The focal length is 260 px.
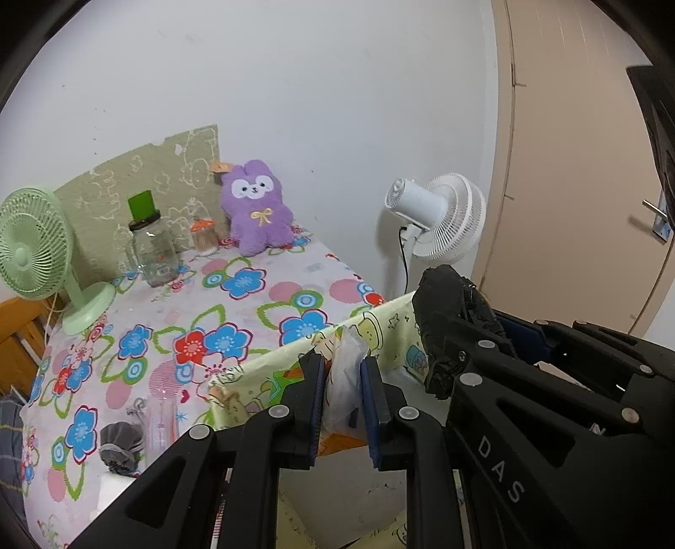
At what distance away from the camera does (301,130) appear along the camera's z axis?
542 millimetres

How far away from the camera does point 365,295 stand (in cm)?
38.9

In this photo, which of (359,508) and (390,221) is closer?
(359,508)

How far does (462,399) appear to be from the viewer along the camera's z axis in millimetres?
62

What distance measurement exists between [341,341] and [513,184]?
110.7 centimetres

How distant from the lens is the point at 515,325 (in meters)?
0.104

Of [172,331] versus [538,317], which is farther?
[538,317]

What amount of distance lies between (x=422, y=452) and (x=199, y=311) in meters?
0.395

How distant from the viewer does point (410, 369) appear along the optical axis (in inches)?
10.15

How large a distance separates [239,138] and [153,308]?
41.1cm

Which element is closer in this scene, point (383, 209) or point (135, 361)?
point (135, 361)

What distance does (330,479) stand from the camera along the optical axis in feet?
0.589

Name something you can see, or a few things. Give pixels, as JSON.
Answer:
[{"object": "clear plastic bag", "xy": [344, 380]}]

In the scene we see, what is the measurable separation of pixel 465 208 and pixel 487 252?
630 millimetres

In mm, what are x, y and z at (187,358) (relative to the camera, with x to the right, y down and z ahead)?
(-201, 83, 293)

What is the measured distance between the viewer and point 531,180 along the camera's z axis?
740 mm

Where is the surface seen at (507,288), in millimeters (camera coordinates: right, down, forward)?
(783, -32, 1041)

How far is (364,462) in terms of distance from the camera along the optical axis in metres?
0.190
